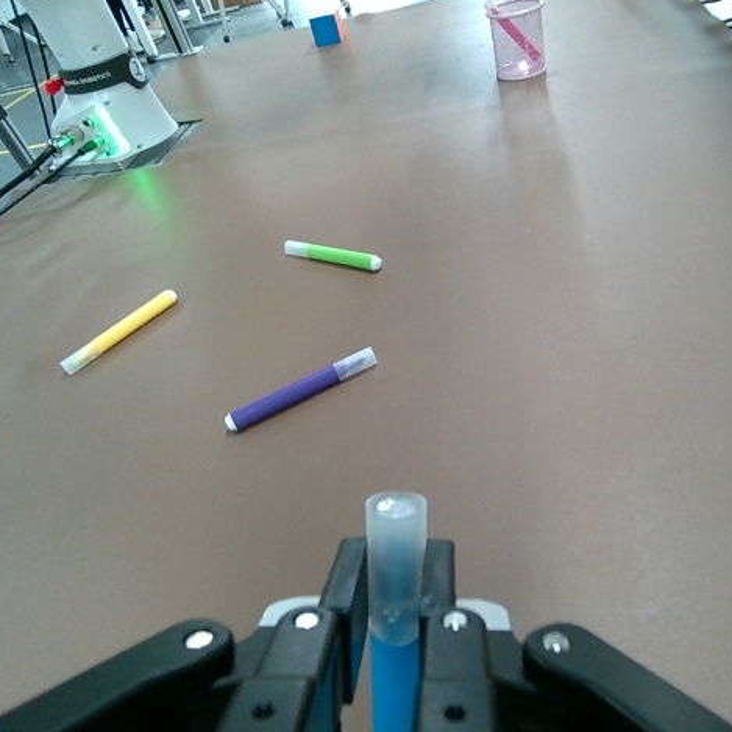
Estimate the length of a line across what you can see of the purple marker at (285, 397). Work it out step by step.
Actual size ≈ 13.1 cm
Edges: (226, 426), (374, 355)
Size in the image = sqrt((374 - 226)^2 + (426 - 355)^2) = 164 px
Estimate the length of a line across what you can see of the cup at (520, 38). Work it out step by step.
Actual size ≈ 7.5 cm
Edges: (494, 42), (542, 36)
Size in the image = sqrt((542 - 494)^2 + (42 - 36)^2) = 48 px
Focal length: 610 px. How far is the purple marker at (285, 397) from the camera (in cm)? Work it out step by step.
Distance = focal length * actual size / size in the image = 610 * 13.1 / 164 = 48.7 cm
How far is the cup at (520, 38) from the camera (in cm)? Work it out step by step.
Distance = focal length * actual size / size in the image = 610 * 7.5 / 48 = 95.3 cm
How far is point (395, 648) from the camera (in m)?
0.149
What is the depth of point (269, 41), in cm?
151.3
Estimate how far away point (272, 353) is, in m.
0.551
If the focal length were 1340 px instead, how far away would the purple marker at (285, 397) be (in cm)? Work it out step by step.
Distance = focal length * actual size / size in the image = 1340 * 13.1 / 164 = 107.0 cm
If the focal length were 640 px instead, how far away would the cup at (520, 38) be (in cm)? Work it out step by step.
Distance = focal length * actual size / size in the image = 640 * 7.5 / 48 = 100.0 cm
